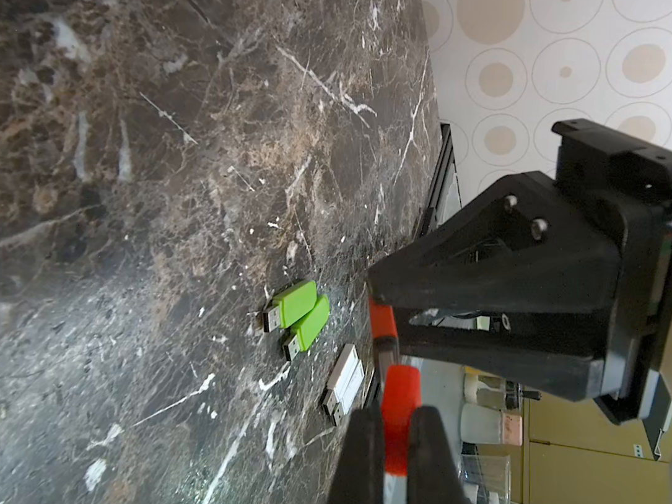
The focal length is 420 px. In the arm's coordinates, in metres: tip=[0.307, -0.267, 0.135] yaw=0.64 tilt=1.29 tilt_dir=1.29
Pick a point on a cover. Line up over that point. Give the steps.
Cover: pixel (399, 391)
Where the gripper would land: (39, 379)
Error right in the picture ~ 0.000 m
Error up in the picture ~ 0.007 m (measured in the arm's xy plane; from this camera angle, the point appears below the landing spot)
Picture right, in the arm's axes = (cos(yaw), sin(yaw)) = (cos(0.64), sin(0.64)) = (0.802, 0.597)
Picture up, in the arm's axes = (-sin(yaw), cos(yaw)) = (-0.597, 0.802)
Move = error right * picture right + error up * picture up = 0.000 * (0.802, 0.597) + 0.007 * (-0.597, 0.802) = (-0.004, 0.006) m
New position = tip + move = (0.307, -0.267) + (-0.004, 0.006) = (0.303, -0.261) m
Distance to move = sqrt((-0.004)**2 + 0.006**2) = 0.007 m
Lined up already (within 0.02 m)? 0.007 < 0.02, so yes
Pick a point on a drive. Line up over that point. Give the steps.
Drive: pixel (345, 382)
Where the gripper would land: (39, 379)
Error right in the picture ~ 0.225 m
Error up in the picture ~ -0.055 m
Picture right, in the arm's axes = (cos(yaw), sin(yaw)) = (cos(0.64), sin(0.64)) = (0.802, 0.597)
Picture up, in the arm's axes = (-sin(yaw), cos(yaw)) = (-0.597, 0.802)
Move = error right * picture right + error up * picture up = 0.225 * (0.802, 0.597) + (-0.055) * (-0.597, 0.802) = (0.213, 0.090) m
New position = tip + move = (0.307, -0.267) + (0.213, 0.090) = (0.520, -0.177) m
Distance to move = sqrt(0.213**2 + 0.090**2) = 0.231 m
Lined up already (within 0.02 m)? 0.231 >= 0.02, so no
